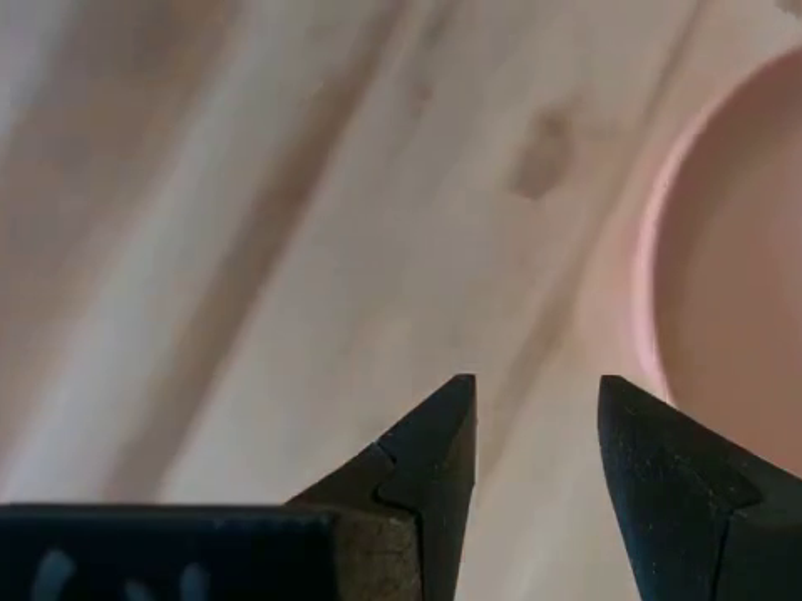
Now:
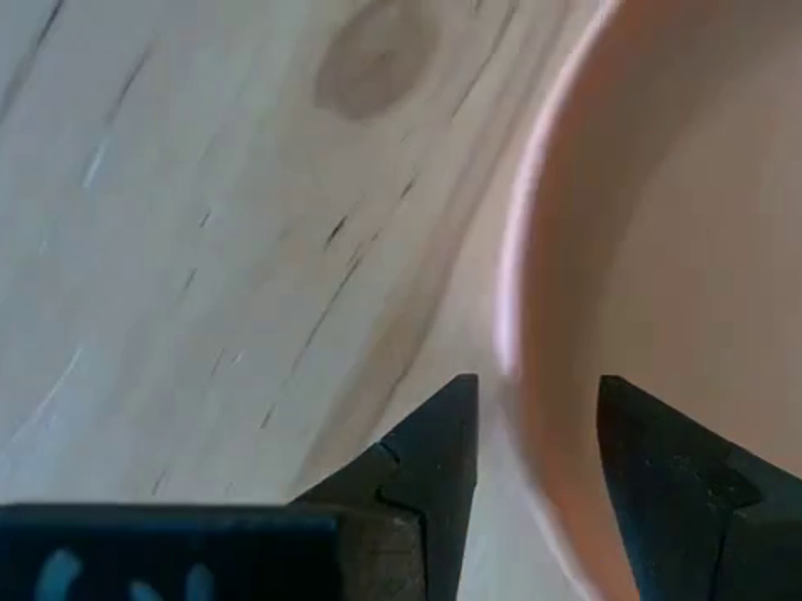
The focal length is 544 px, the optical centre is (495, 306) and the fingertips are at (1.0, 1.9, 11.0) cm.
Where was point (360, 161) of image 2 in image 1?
[530, 224]
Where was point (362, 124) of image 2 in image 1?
[532, 203]
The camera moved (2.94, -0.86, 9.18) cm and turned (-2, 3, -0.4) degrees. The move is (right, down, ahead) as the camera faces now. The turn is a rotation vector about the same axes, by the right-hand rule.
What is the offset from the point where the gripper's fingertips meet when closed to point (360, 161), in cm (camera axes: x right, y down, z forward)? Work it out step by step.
Match in image 1: (530, 224)
Lens distortion: small
Corrected for the turn = (530, 224) rotated by (2, -3, 0.4) degrees = (502, 205)
Parallax in x = 502 - 360 = 142 px
Pixels from centre = 502 - 495 = 7 px
Depth = (focal length · move right - pixels from centre · move ahead) / parallax = (544 · 2.94 - 7 · 9.18) / 142 = (1599.36 - 64.26) / 142 = 1535.1 / 142 = 10.8 cm
Right of the camera = (x - centre x) · depth / focal length = (360 - 495) · 10.8 / 544 = -2.7 cm
Down from the camera = (y - centre y) · depth / focal length = (161 - 306) · 10.8 / 544 = -2.9 cm
From the fingertips = (right, down, depth) - fingertips = (-2.7, -2.9, 10.8) - (1.0, 1.9, 11.0) = (-3.7, -4.8, -0.2) cm
Between the fingers? no
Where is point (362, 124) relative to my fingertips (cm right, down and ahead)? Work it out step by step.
Match in image 1: (532, 203)
Lens distortion: small
Corrected for the turn = (532, 203) rotated by (2, -3, 0.4) degrees = (504, 184)
Parallax in x = 504 - 362 = 142 px
Pixels from centre = 504 - 495 = 9 px
Depth = (focal length · move right - pixels from centre · move ahead) / parallax = (544 · 2.94 - 9 · 9.18) / 142 = (1599.36 - 82.62) / 142 = 1516.74 / 142 = 10.7 cm
Right of the camera = (x - centre x) · depth / focal length = (362 - 495) · 10.7 / 544 = -2.6 cm
Down from the camera = (y - centre y) · depth / focal length = (124 - 306) · 10.7 / 544 = -3.6 cm
From the fingertips = (right, down, depth) - fingertips = (-2.6, -3.6, 10.7) - (1.0, 1.9, 11.0) = (-3.6, -5.5, -0.3) cm
Between the fingers? no
